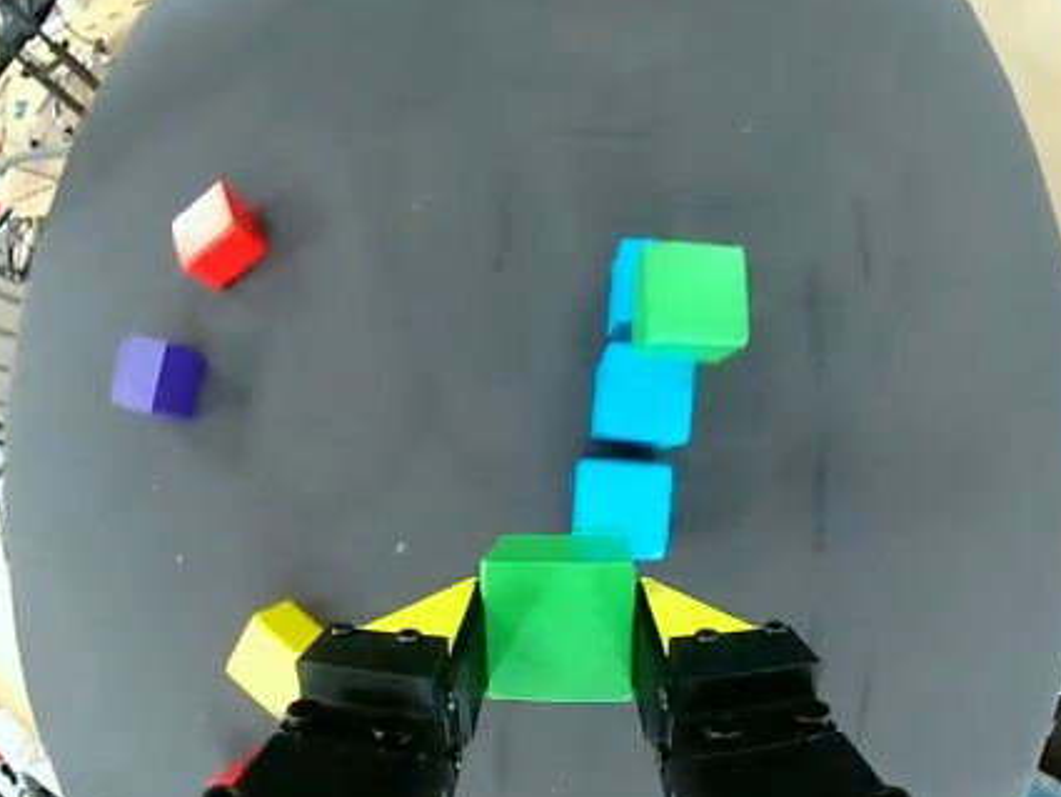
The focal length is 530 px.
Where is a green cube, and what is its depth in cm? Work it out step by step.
Pixel: (692, 288)
Edge pixels: (690, 243), (690, 356)
Apparent size = 356 − 243 = 113 px
Actual size ≈ 3.2 cm
Distance from the camera = focal length × actual size ÷ apparent size = 530 × 3.2 ÷ 113 = 15.0 cm
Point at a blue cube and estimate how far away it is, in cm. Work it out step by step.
Pixel: (642, 405)
Edge pixels: (596, 390), (692, 403)
Apparent size = √((692 − 596)² + (403 − 390)²) = 97 px
Actual size ≈ 3.2 cm
Distance from the camera = focal length × actual size ÷ apparent size = 530 × 3.2 ÷ 97 = 17.5 cm
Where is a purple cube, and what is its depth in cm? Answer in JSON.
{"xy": [158, 376], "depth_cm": 16.3}
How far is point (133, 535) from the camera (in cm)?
18.2
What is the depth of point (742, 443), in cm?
19.7
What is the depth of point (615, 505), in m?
0.164
